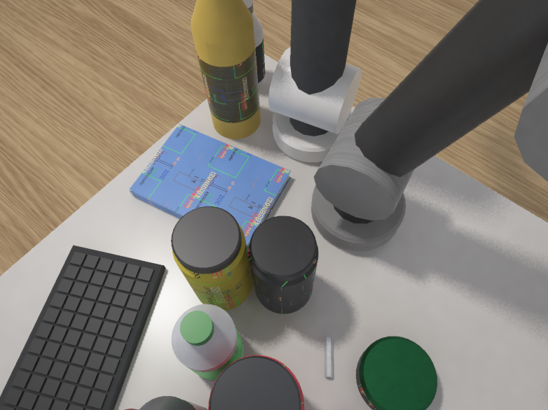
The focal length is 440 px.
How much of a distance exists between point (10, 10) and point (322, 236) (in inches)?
75.27

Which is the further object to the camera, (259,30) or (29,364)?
(259,30)

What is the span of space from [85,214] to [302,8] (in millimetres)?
405

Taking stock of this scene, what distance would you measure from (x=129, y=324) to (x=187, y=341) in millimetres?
159

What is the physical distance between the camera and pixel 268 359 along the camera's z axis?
1.312ft

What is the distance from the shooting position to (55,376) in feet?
1.658

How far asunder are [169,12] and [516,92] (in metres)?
1.765

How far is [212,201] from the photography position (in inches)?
23.89

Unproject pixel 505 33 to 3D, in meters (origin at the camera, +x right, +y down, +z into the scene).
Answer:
(0.144, -0.106, 0.273)

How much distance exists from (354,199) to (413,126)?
131 millimetres

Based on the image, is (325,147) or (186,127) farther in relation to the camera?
(186,127)

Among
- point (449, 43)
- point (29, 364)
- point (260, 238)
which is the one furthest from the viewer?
point (29, 364)

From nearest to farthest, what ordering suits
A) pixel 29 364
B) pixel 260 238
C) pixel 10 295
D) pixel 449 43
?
1. pixel 449 43
2. pixel 260 238
3. pixel 29 364
4. pixel 10 295

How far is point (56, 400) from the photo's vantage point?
0.493 m

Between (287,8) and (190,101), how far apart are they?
0.603m

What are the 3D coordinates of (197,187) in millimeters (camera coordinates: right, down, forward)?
(-108, -24, 618)

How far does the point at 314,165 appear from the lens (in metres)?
0.652

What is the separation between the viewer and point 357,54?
1672 mm

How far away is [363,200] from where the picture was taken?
480 mm

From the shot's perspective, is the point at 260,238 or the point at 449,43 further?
the point at 260,238

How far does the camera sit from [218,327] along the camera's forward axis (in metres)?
0.428

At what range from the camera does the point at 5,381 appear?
0.520 meters

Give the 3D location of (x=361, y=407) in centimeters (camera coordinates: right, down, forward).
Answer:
(9.9, 23.0, 49.8)
